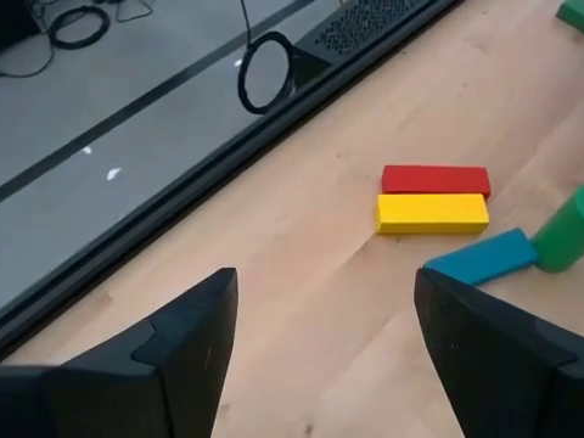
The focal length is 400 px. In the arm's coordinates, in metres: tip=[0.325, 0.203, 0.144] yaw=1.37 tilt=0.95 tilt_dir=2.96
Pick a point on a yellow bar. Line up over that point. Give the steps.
Yellow bar: at (432, 213)
Going straight down, the gripper lands at: (312, 397)
Error right in the image ≈ 0.088 m
Error up in the image ≈ 0.115 m
Image right, in the arm's axes = (cos(yaw), sin(yaw)) = (cos(1.37), sin(1.37)) = (0.199, 0.980)
Image up, in the arm's axes = (-sin(yaw), cos(yaw)) = (-0.980, 0.199)
Move = error right × image right + error up × image up = 0.088 × (0.199, 0.980) + 0.115 × (-0.980, 0.199) = (-0.095, 0.109) m
Target = tip + move = (0.325, 0.203) + (-0.095, 0.109) = (0.230, 0.312) m
Length of the move = √((-0.095)² + 0.109²) = 0.145 m
Lined up already (within 0.02 m)? 0.145 ≥ 0.02, so no
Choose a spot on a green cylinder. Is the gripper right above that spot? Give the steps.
Green cylinder: at (580, 224)
Going straight down, the gripper lands at: (312, 397)
Error right in the image ≈ 0.155 m
Error up in the image ≈ 0.079 m
Image right, in the arm's axes = (cos(yaw), sin(yaw)) = (cos(1.37), sin(1.37)) = (0.199, 0.980)
Image up, in the arm's axes = (-sin(yaw), cos(yaw)) = (-0.980, 0.199)
Move = error right × image right + error up × image up = 0.155 × (0.199, 0.980) + 0.079 × (-0.980, 0.199) = (-0.047, 0.168) m
Target = tip + move = (0.325, 0.203) + (-0.047, 0.168) = (0.278, 0.371) m
Length of the move = √((-0.047)² + 0.168²) = 0.174 m
Lined up (within 0.02 m)? 0.174 ≥ 0.02, so no
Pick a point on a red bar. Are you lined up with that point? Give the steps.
Red bar: at (436, 180)
Going straight down, the gripper lands at: (312, 397)
Error right in the image ≈ 0.096 m
Error up in the image ≈ 0.143 m
Image right, in the arm's axes = (cos(yaw), sin(yaw)) = (cos(1.37), sin(1.37)) = (0.199, 0.980)
Image up, in the arm's axes = (-sin(yaw), cos(yaw)) = (-0.980, 0.199)
Move = error right × image right + error up × image up = 0.096 × (0.199, 0.980) + 0.143 × (-0.980, 0.199) = (-0.121, 0.123) m
Target = tip + move = (0.325, 0.203) + (-0.121, 0.123) = (0.204, 0.326) m
Length of the move = √((-0.121)² + 0.123²) = 0.173 m
Lined up (within 0.02 m)? 0.173 ≥ 0.02, so no
